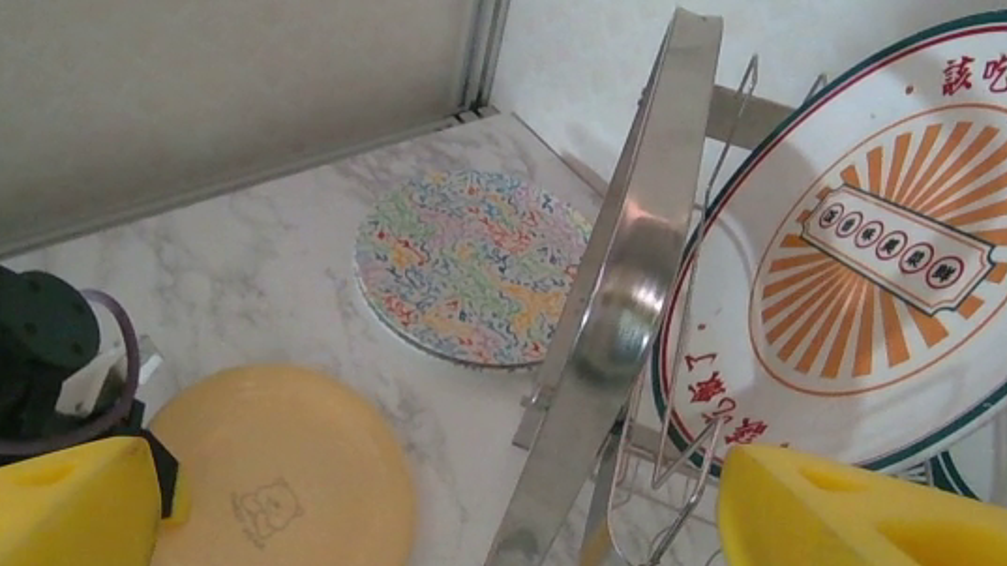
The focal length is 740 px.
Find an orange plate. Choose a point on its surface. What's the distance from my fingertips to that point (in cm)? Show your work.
Where the fingertips would meet: at (439, 478), depth ~ 9.3 cm
Orange plate: at (291, 548), depth ~ 50.0 cm
Forward = object depth - fingertip depth = 50.0 - 9.3 = 40.7 cm
Right of the fingertips ~ -9.8 cm
Down from the fingertips ~ 20.5 cm
Total distance = sqrt(forward**2 + right**2 + down**2) = sqrt(40.7**2 + (-9.8)**2 + 20.5**2) = 46.6 cm
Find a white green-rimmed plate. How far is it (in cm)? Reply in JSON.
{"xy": [861, 332], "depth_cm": 22.9}
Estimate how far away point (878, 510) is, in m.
0.071
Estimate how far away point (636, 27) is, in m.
0.730
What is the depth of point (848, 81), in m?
0.298
